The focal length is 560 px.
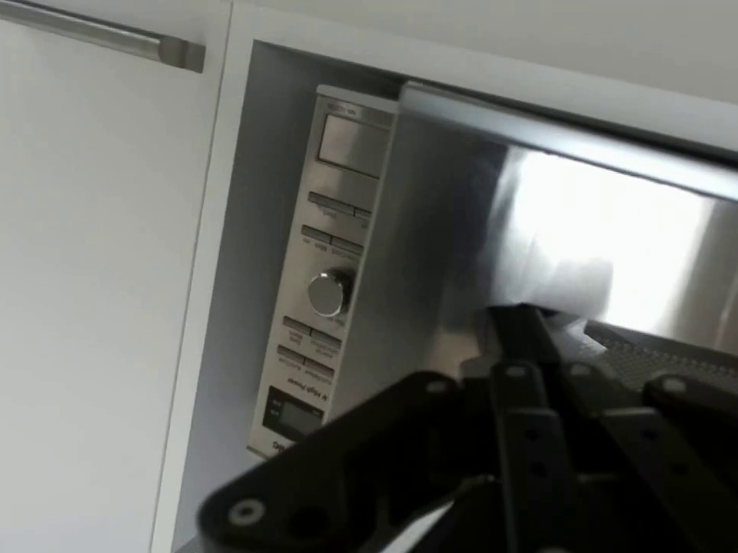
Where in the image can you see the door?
[428, 229]

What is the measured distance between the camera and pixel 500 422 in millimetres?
100

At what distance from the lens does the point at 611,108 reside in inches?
9.91

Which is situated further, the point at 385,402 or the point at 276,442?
the point at 276,442

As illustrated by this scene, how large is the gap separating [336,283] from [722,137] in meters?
0.212

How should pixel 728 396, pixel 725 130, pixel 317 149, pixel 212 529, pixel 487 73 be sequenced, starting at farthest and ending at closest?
pixel 317 149 → pixel 487 73 → pixel 725 130 → pixel 728 396 → pixel 212 529

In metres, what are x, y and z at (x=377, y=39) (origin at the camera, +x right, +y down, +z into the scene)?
(0.005, -0.123, 0.294)

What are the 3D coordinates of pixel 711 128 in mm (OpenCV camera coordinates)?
(147, -64, 234)

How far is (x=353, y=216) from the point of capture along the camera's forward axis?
0.341 metres

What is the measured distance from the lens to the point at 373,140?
327mm

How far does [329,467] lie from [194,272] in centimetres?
31.0

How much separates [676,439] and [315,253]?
281mm

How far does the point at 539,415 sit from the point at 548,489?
21mm

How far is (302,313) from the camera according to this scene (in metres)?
0.368

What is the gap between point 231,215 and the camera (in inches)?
14.48

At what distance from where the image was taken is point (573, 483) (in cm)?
8.3

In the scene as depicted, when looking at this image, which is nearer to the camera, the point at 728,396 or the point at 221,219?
the point at 728,396

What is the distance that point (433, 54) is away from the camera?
0.929 ft
